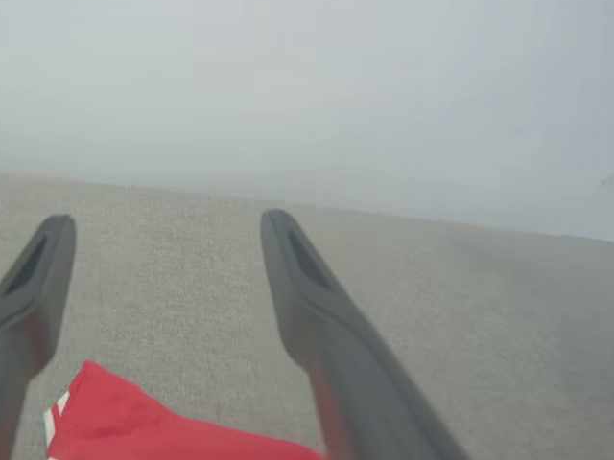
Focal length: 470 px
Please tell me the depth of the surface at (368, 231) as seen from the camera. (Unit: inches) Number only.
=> 19.9
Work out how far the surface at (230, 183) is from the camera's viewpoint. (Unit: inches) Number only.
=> 27.0
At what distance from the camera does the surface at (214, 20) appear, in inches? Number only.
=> 21.9
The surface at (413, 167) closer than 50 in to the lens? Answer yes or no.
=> yes
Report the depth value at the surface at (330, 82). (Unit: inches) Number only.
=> 25.4
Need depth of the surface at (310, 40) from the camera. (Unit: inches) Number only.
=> 23.9
